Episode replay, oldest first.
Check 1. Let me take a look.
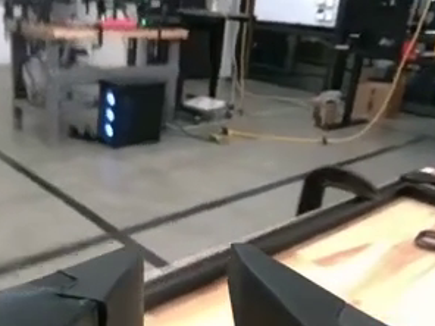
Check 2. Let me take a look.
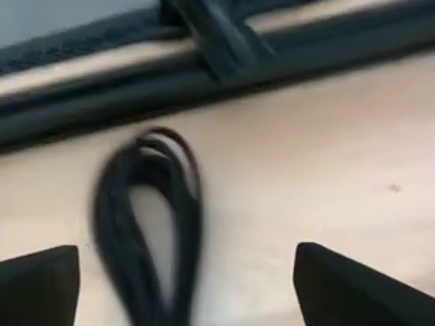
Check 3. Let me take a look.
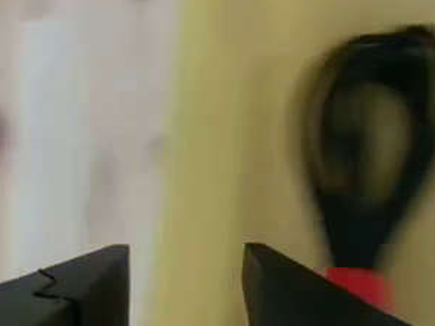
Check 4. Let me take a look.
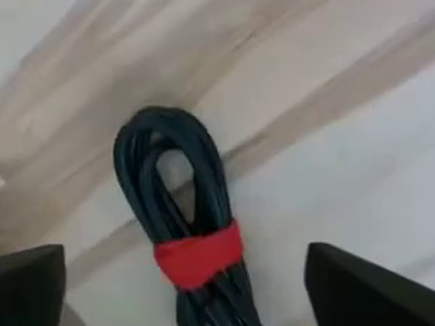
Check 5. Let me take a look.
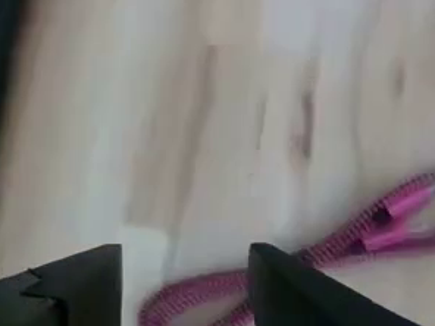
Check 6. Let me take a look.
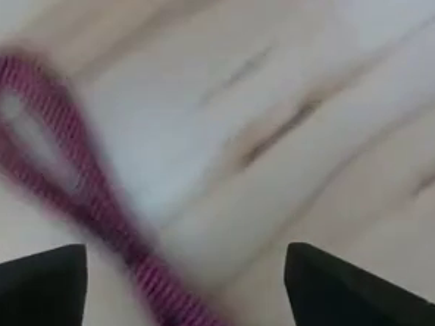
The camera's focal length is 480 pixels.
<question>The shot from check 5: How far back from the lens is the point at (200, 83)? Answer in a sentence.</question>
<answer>The point at (200, 83) sits 22 centimeters from the camera.</answer>
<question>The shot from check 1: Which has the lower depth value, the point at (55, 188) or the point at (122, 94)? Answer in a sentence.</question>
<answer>Weighing the point at (55, 188) against the point at (122, 94) for camera distance, the nearer is the point at (55, 188).</answer>
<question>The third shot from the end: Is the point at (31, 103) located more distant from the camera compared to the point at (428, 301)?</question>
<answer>Yes.</answer>
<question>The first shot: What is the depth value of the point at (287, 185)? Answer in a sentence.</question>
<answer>The distance from the camera to the point at (287, 185) comes out to 324 centimeters.</answer>
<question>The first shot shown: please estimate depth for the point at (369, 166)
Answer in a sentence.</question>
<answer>Relative to the camera, the point at (369, 166) sits at a depth of 383 centimeters.</answer>
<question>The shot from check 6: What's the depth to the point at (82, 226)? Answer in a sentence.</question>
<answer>As far as I can tell, the point at (82, 226) is 14 centimeters from the camera.</answer>
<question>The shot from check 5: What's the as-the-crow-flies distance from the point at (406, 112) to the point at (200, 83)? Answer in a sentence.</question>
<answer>distance from the point at (406, 112) to the point at (200, 83) is roughly 9 centimeters</answer>
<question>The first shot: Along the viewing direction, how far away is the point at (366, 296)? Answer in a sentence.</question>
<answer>Looking through the camera, the point at (366, 296) is about 48 centimeters away.</answer>
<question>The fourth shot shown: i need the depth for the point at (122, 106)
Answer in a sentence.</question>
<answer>In camera coordinates, the point at (122, 106) has a depth of 19 centimeters.</answer>
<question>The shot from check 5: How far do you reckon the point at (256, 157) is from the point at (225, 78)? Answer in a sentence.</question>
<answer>The distance from the point at (256, 157) to the point at (225, 78) is 4 centimeters.</answer>
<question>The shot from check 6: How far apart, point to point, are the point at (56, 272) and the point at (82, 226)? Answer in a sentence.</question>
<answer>The actual distance between the point at (56, 272) and the point at (82, 226) is close to 6 centimeters.</answer>
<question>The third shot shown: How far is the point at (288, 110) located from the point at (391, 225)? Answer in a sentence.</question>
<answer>The straight-line distance between the point at (288, 110) and the point at (391, 225) is 6 centimeters.</answer>
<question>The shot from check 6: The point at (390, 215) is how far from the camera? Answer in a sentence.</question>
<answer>Looking through the camera, the point at (390, 215) is about 14 centimeters away.</answer>
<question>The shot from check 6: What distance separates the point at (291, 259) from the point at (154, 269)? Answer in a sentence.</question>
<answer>The vector from the point at (291, 259) to the point at (154, 269) has a length of 5 centimeters.</answer>
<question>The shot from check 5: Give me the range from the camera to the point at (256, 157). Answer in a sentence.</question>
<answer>In camera coordinates, the point at (256, 157) has a depth of 21 centimeters.</answer>
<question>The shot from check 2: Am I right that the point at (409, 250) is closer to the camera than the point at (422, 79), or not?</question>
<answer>Yes.</answer>
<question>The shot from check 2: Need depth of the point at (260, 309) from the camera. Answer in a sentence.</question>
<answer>The point at (260, 309) is at a depth of 18 centimeters.</answer>
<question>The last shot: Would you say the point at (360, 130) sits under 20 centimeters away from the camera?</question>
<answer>Yes.</answer>
